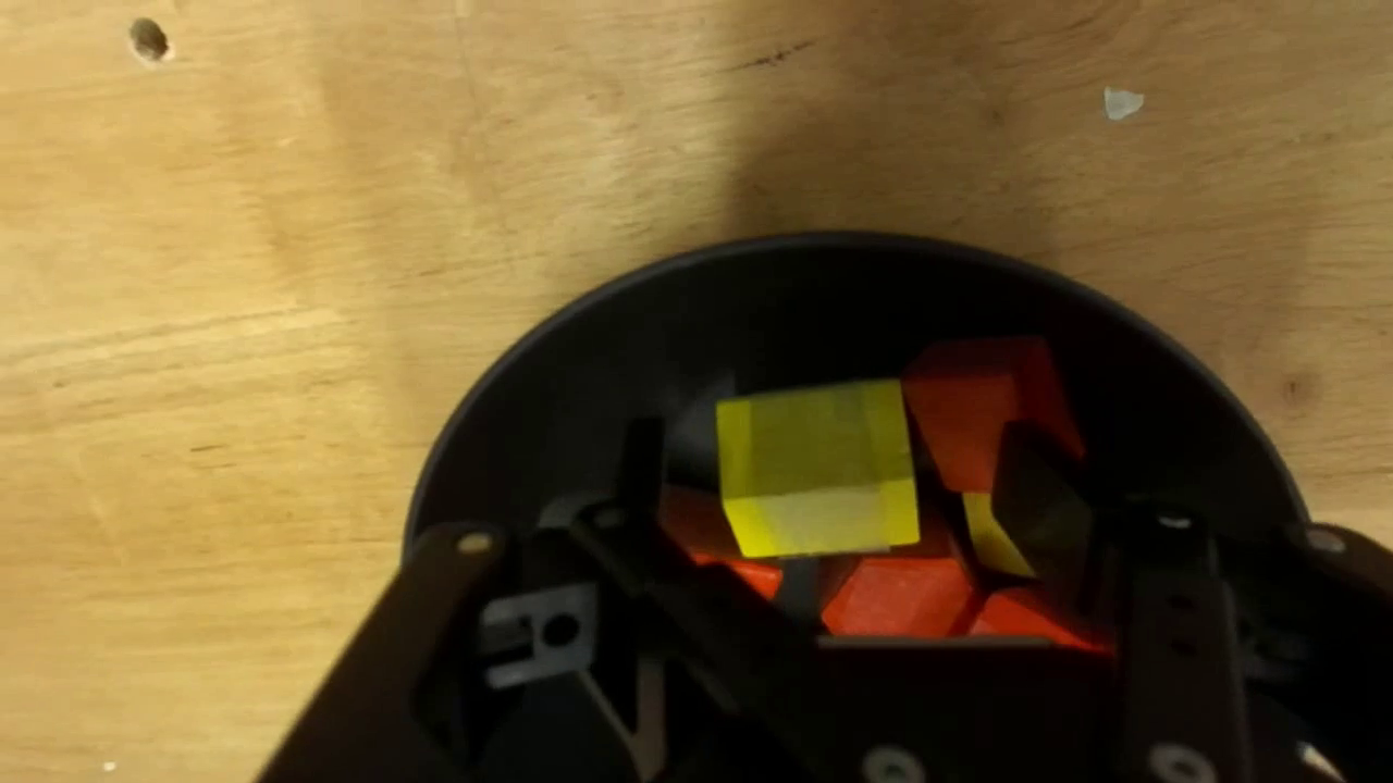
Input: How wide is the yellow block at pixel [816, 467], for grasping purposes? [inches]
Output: roughly 1.5 in
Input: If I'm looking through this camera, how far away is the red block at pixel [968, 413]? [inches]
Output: I'd estimate 6.2 in.
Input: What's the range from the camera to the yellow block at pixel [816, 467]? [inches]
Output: 6.0 in from the camera.
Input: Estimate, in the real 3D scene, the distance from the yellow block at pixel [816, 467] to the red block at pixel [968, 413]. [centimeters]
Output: Just about 3.2 cm.
